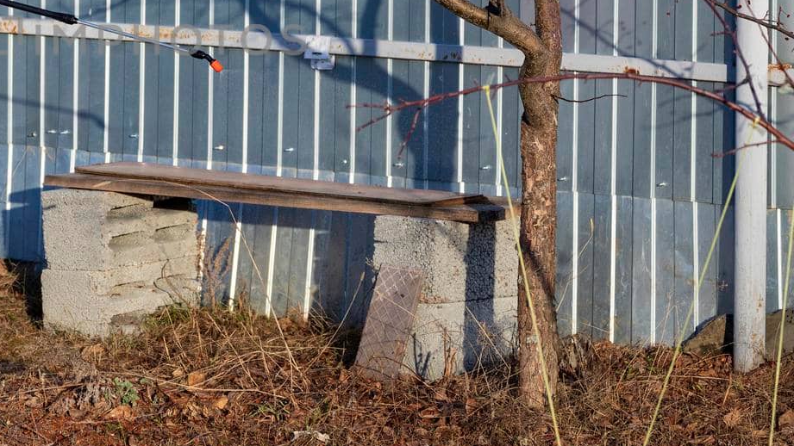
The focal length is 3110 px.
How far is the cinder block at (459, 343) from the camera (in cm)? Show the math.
Edges: (411, 338), (515, 338)
True size ≈ 32.7 cm
Size in pixels = 515 − 411 = 104 px
Depth = focal length × true size ÷ size in pixels = 3110 × 32.7 ÷ 104 = 977.9 cm
